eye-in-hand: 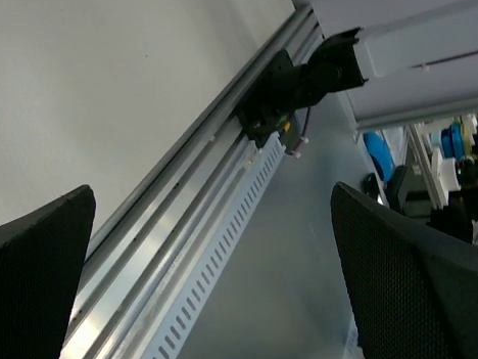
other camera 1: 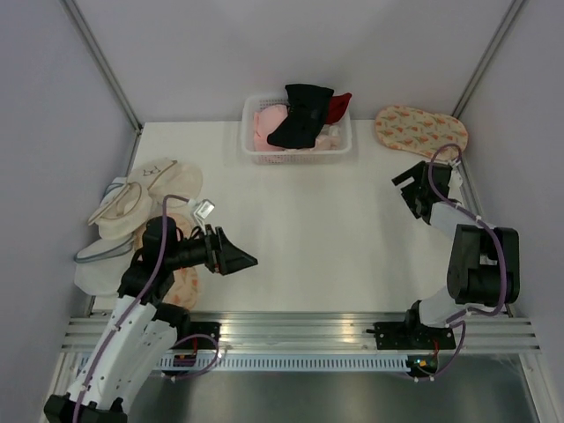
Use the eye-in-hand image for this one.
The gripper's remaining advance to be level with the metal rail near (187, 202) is 14.7 centimetres.
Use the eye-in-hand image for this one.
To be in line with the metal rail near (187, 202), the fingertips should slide 2.6 centimetres to the left.
